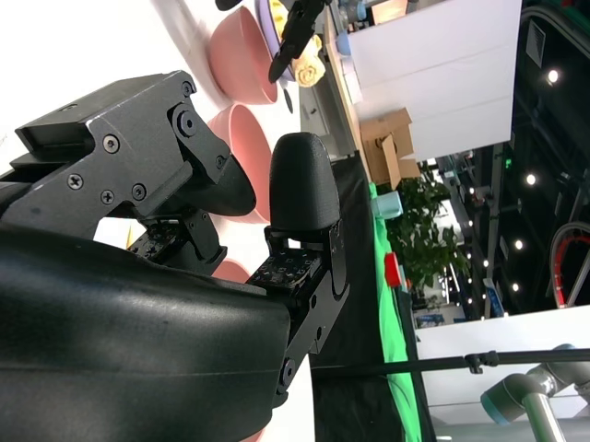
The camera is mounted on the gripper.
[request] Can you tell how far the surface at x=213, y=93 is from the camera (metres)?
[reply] 0.450 m or so.
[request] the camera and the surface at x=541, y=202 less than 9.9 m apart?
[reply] yes
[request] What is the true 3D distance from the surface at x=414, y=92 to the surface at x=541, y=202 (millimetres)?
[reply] About 2748 mm.
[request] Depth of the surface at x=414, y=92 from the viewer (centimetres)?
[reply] Close to 228.3 cm.
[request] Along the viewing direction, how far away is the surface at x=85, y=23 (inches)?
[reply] Its depth is about 10.0 in.
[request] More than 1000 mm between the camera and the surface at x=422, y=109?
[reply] yes
